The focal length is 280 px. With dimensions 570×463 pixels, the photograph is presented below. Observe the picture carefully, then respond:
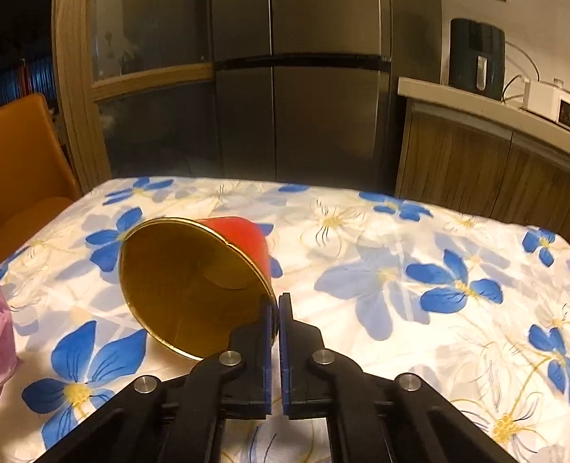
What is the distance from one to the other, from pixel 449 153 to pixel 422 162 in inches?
3.68

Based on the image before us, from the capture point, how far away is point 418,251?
0.240 m

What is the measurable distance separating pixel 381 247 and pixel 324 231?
2.23 inches

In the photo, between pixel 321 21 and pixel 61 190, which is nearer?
pixel 321 21

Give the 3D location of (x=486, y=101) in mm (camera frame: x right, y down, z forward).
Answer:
(510, -328, 504)

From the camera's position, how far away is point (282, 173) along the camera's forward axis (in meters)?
0.957

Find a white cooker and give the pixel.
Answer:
(552,107)

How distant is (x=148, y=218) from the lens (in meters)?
0.285

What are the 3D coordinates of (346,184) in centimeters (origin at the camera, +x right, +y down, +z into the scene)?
(18.1, -13.9, 79.3)

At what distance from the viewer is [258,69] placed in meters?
0.816

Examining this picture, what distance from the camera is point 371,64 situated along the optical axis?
1.884 feet

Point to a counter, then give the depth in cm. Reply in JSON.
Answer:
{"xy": [499, 122], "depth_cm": 50.3}

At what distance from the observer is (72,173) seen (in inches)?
31.33

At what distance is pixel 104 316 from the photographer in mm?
166

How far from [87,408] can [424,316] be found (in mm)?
228

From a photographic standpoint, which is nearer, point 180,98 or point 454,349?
point 454,349

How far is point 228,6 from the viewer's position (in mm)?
757

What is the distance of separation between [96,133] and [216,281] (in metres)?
0.961

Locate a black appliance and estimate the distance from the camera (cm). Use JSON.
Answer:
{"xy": [476, 58], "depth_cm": 63.5}
